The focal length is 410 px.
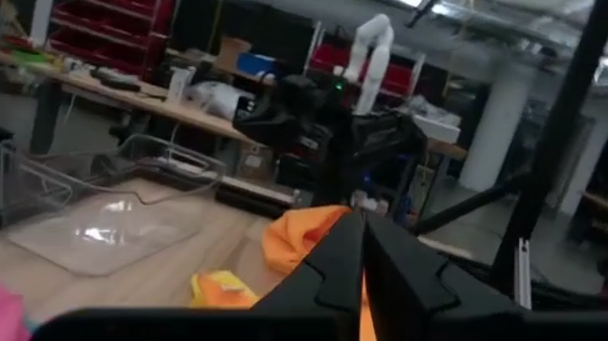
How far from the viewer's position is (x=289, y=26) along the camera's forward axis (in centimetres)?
410.3

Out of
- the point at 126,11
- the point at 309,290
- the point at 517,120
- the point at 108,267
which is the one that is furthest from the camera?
the point at 517,120

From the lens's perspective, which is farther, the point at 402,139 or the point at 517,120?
the point at 517,120

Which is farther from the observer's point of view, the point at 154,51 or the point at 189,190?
the point at 154,51

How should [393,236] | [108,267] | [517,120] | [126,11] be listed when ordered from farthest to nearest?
[517,120] → [126,11] → [108,267] → [393,236]

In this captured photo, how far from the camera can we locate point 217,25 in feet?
13.256

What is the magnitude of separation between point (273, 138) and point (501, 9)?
3965 mm

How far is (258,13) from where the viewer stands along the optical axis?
4.074 metres

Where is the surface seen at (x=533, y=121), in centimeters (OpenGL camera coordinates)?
(244.1, 51.7, -411.7)

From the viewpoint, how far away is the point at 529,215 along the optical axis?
2.228 ft

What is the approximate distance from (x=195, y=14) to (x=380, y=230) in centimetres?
434.1

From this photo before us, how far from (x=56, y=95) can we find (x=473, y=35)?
3.776 metres

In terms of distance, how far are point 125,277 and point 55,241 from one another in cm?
9.5

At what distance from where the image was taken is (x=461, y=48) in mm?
4136

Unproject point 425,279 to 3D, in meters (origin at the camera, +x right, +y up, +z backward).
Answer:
(0.021, -0.018, -0.067)

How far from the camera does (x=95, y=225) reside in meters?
0.519

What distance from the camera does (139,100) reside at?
2081 mm

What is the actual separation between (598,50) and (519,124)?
4.030 metres

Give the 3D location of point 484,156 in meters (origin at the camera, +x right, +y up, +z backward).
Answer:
(1.955, 0.148, -4.240)

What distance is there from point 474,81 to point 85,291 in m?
4.406

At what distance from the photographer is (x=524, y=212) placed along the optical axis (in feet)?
2.240

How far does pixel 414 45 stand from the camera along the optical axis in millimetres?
4134

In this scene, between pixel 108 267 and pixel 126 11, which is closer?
pixel 108 267
